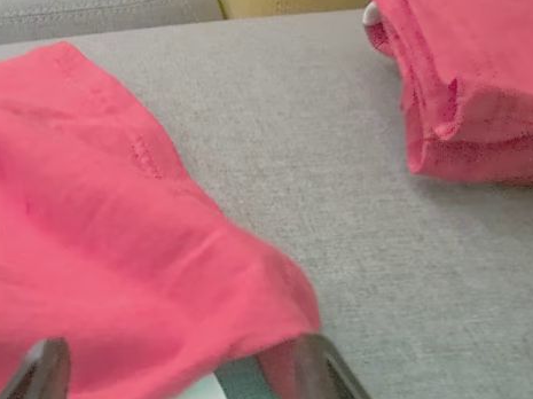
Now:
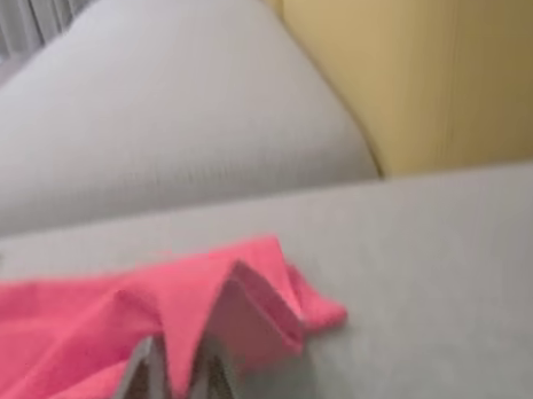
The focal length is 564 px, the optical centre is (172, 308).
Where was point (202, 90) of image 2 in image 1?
out of view
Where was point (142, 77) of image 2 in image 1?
out of view
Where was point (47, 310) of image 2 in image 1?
out of view
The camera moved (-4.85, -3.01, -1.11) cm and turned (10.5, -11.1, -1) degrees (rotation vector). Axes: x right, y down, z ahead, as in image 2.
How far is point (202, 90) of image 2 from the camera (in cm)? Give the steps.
In image 1: out of view, so can't triangulate
Depth ≈ 69.0 cm
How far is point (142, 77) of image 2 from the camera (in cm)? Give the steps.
In image 1: out of view, so can't triangulate
Depth ≈ 76.9 cm
